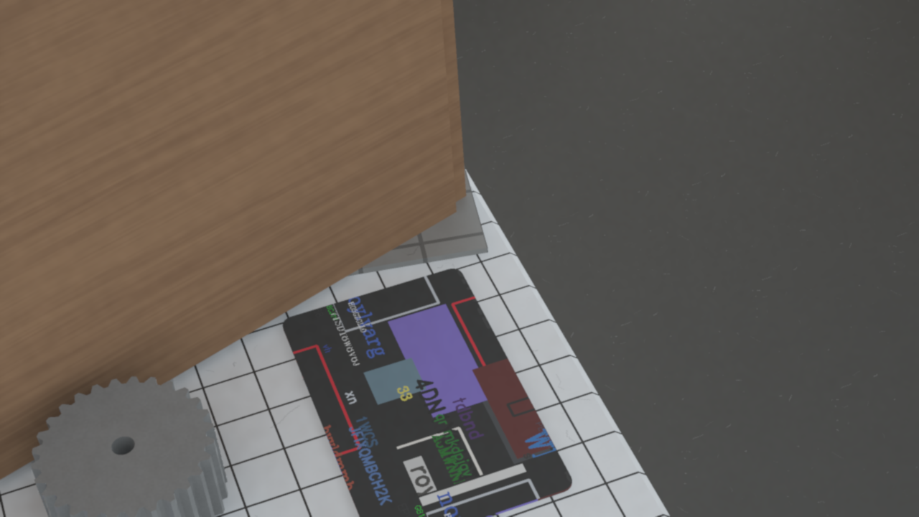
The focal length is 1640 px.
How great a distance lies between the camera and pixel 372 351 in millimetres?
453

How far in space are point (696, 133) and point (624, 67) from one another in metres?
0.150

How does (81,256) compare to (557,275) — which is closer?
(81,256)

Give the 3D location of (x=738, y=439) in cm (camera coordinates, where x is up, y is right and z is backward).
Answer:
(-17.7, 27.4, -161.0)

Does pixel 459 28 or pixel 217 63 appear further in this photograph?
pixel 459 28

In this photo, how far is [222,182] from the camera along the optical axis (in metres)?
0.420

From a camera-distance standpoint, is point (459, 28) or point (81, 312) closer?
point (81, 312)

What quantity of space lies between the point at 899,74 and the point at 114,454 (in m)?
1.727

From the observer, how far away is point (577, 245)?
71.41 inches

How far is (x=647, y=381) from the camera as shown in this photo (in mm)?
1668

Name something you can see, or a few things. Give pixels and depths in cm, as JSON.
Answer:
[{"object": "gear", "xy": [131, 454], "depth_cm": 40.4}]

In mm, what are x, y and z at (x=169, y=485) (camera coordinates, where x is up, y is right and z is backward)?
(-55, -70, -397)

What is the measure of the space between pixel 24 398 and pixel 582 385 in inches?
5.74

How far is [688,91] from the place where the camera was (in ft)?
6.536

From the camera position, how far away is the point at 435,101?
45.6cm

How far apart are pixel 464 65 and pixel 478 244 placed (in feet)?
5.216

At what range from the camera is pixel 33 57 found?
1.186 ft

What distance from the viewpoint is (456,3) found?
7.036 feet
